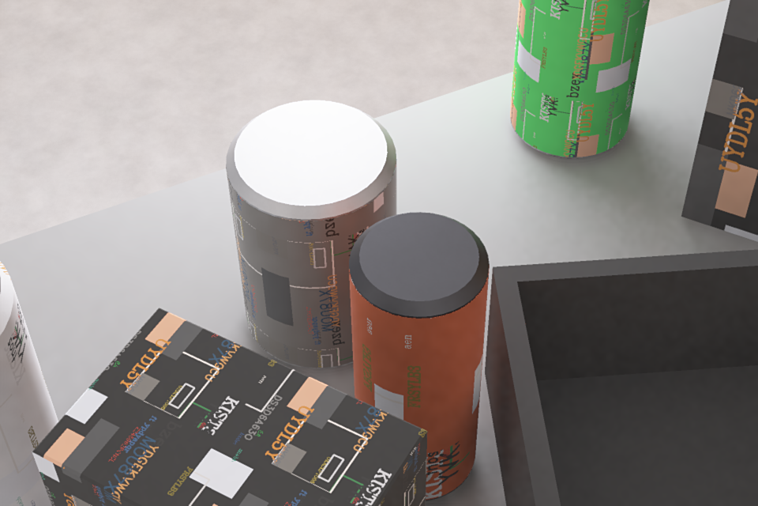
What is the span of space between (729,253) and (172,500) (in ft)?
0.975

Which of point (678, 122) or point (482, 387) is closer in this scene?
point (482, 387)

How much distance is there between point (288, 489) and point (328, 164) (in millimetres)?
213

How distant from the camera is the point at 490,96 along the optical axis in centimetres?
75.7

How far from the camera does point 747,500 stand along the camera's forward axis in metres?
0.572

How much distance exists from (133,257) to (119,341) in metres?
0.055

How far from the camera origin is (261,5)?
232.8 centimetres

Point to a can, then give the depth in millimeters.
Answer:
[306,222], 548 millimeters

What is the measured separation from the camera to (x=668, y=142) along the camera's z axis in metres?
0.729

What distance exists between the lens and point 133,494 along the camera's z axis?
1.240 ft

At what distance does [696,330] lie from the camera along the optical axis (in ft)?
1.961

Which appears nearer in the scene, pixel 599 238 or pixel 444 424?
pixel 444 424

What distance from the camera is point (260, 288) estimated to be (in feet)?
1.947

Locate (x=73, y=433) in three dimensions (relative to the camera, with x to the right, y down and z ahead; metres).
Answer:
(-0.091, 0.054, 0.392)

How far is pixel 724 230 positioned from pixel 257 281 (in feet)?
0.827

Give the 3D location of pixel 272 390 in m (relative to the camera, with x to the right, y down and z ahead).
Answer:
(-0.032, 0.042, 0.402)

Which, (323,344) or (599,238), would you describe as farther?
(599,238)

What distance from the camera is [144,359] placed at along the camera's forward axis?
16.17 inches
